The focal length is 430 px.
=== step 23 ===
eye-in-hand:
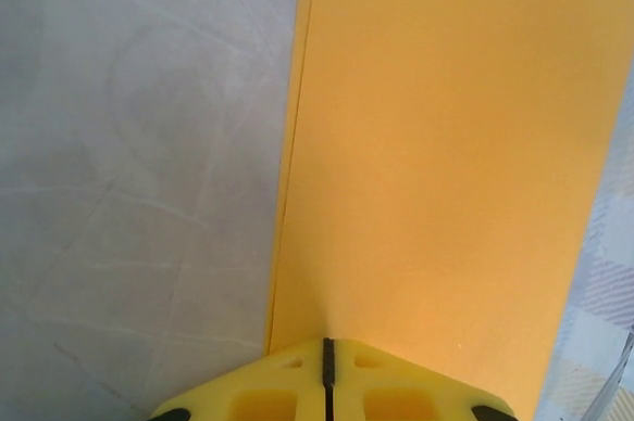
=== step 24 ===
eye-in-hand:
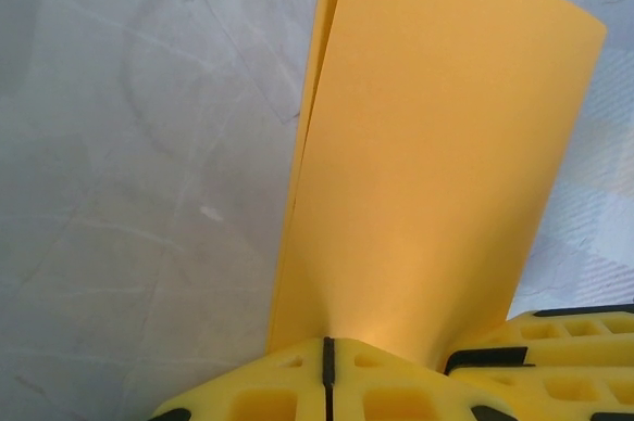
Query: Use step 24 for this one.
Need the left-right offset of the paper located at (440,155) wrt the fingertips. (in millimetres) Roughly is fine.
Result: Right 25 mm
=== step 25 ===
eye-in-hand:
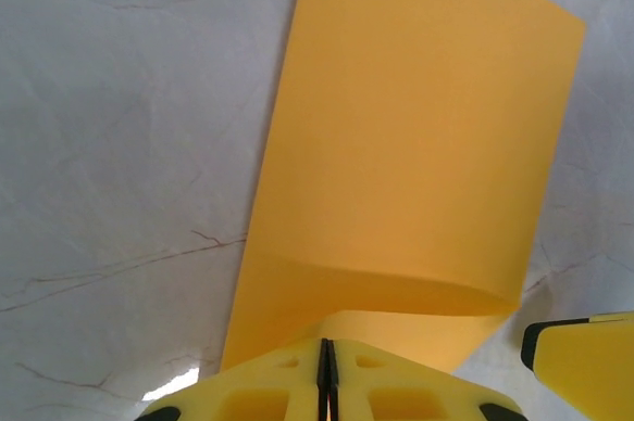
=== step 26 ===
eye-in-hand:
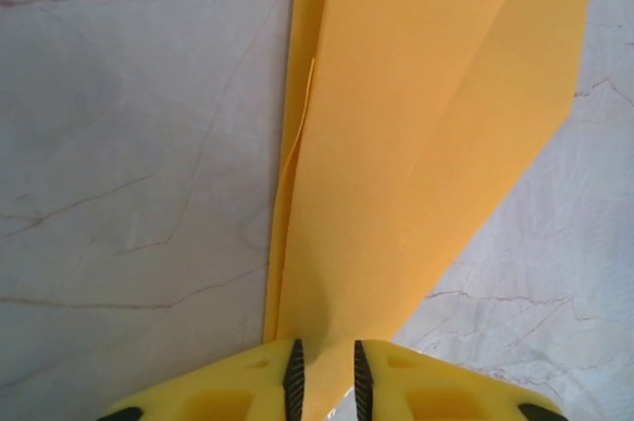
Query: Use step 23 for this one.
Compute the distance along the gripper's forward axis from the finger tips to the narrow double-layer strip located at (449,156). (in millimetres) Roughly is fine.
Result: 26 mm
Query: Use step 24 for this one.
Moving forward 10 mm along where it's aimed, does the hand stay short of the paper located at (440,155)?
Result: Yes
